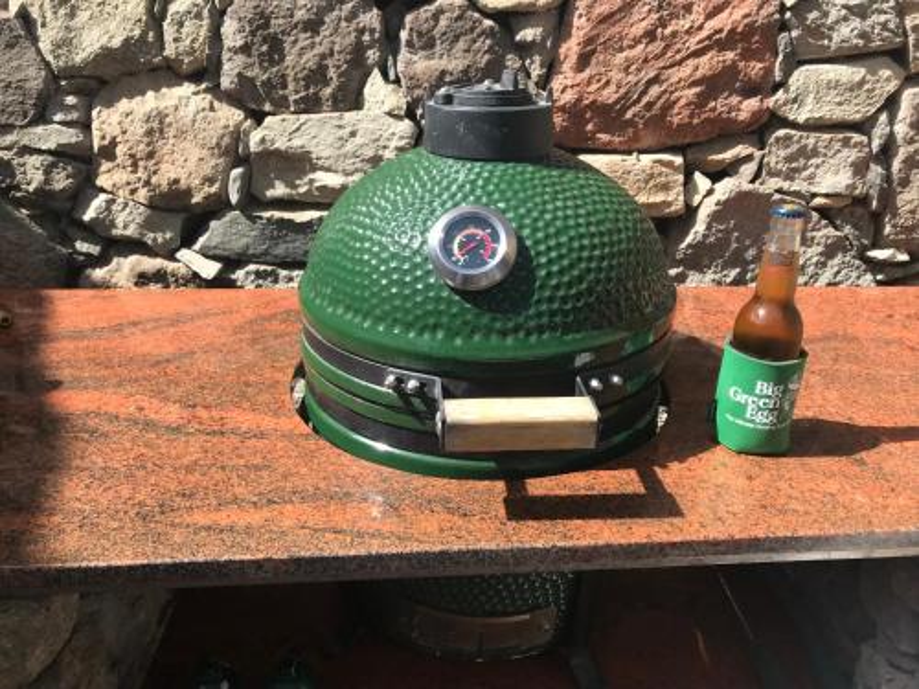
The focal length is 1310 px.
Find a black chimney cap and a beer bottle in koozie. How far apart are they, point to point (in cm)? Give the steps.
Black chimney cap: at (489, 120), depth ≈ 122.4 cm
Beer bottle in koozie: at (765, 348), depth ≈ 124.5 cm
Offset in the image plane ≈ 33.9 cm
Depth offset = 124.5 - 122.4 = 2.1 cm
Total distance = sqrt(offset in the image plane^2 + depth offset^2) = sqrt(33.9^2 + 2.1^2) = 34.0 cm
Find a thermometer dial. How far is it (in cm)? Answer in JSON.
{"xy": [473, 247], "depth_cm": 116.4}
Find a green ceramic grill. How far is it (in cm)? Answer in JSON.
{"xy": [486, 304], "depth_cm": 117.3}
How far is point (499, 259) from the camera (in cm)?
116.1
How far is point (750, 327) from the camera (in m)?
1.248
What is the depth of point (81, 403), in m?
1.373
